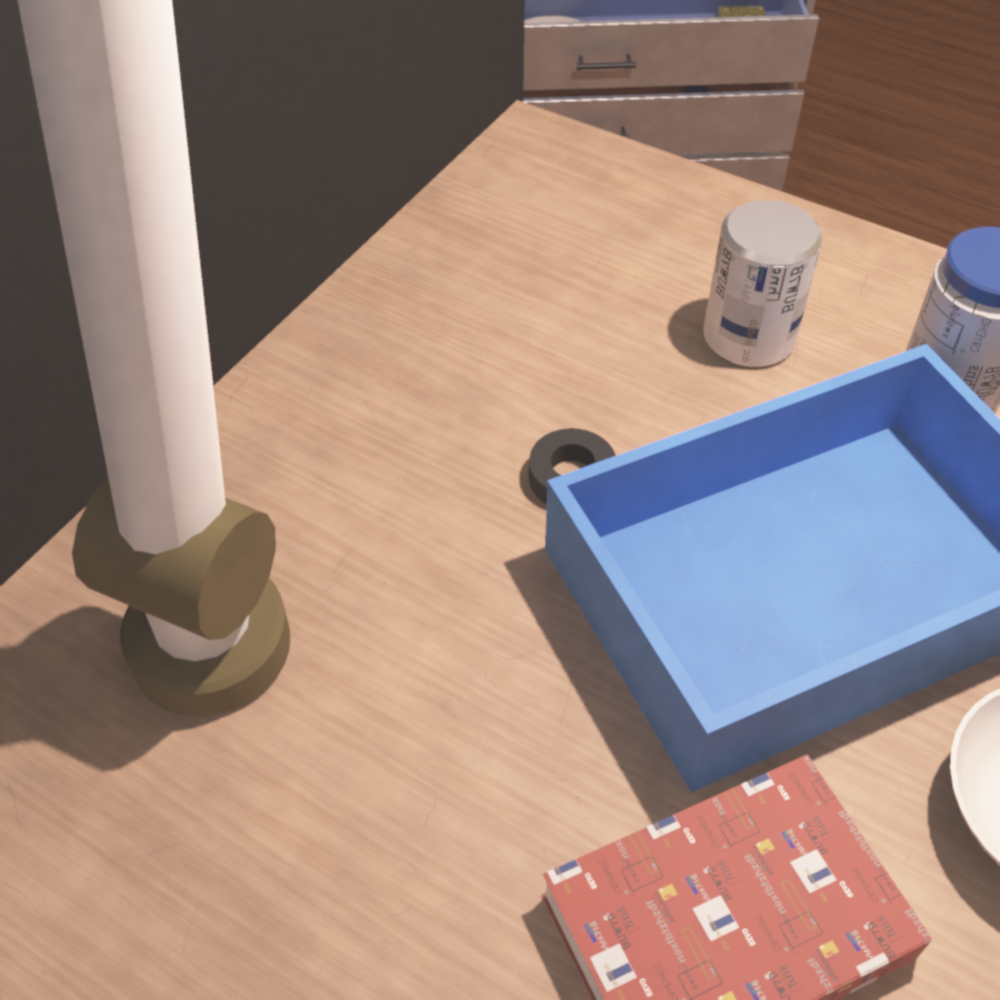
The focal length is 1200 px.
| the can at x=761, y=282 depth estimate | 87 cm |
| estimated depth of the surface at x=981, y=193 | 251 cm |
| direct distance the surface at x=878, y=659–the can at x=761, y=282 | 31 cm |
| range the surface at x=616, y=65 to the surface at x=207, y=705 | 172 cm |
